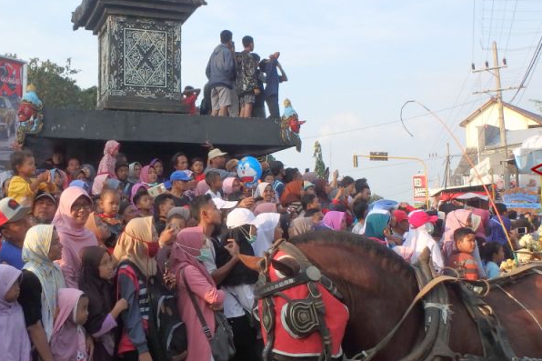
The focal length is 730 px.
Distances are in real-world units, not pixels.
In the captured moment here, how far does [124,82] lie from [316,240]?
10.1m

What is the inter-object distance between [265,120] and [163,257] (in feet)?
26.7

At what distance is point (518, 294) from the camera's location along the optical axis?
475 cm

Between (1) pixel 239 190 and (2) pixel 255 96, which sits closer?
(1) pixel 239 190

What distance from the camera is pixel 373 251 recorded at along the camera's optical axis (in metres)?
3.87

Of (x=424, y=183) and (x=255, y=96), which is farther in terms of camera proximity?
(x=424, y=183)

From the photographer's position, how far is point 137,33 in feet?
44.1

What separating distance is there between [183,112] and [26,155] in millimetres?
5542

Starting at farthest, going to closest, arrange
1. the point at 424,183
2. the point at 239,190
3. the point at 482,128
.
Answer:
the point at 482,128 → the point at 424,183 → the point at 239,190

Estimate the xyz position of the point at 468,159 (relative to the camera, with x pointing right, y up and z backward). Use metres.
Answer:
(2.09, 0.24, -7.97)

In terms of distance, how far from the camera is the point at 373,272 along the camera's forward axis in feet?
12.5

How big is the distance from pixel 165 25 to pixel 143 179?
3.57m

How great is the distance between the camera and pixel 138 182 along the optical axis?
11281 mm

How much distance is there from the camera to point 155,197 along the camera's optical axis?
8754mm

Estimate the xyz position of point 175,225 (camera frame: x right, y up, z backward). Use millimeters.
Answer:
(-817, -384, -6225)

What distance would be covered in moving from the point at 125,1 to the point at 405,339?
1083 centimetres

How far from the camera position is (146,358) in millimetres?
5684

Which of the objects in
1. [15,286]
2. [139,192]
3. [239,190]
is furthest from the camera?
[239,190]

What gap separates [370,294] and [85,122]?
371 inches

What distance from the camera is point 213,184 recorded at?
11072 mm

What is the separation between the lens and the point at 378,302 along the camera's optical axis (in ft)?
12.5

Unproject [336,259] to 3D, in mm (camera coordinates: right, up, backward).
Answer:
(326, -394, -3758)

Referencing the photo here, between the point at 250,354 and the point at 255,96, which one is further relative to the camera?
the point at 255,96
